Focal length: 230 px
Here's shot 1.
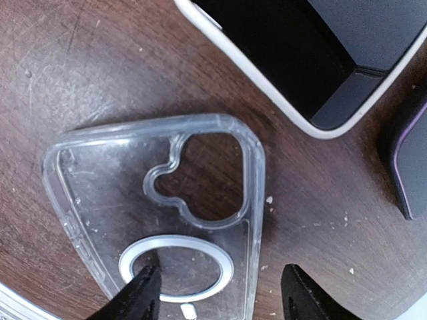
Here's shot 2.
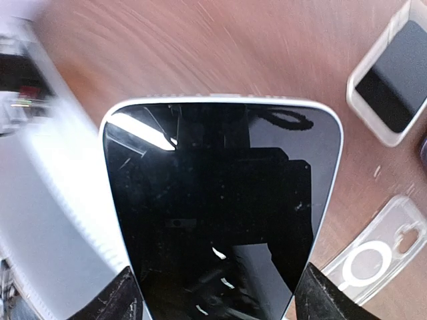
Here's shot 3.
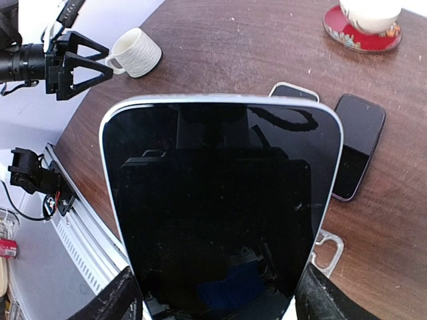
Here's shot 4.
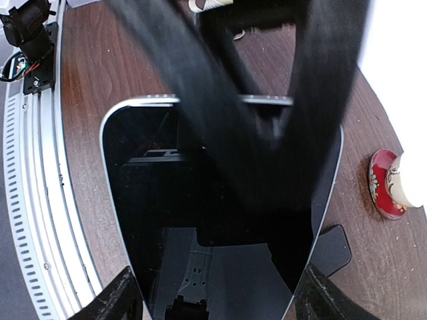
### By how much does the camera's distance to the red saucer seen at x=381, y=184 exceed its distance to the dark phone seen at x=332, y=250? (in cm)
6.6cm.

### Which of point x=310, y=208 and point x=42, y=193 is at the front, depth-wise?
Point x=310, y=208.

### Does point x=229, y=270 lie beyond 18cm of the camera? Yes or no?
No.

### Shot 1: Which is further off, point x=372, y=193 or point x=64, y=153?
Point x=372, y=193.

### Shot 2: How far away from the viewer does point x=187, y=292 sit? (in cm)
8.4cm.

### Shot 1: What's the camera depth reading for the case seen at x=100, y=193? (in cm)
7.8cm.

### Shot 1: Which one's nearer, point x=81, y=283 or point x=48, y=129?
Point x=48, y=129.

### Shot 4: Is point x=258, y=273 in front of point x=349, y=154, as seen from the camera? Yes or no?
Yes.

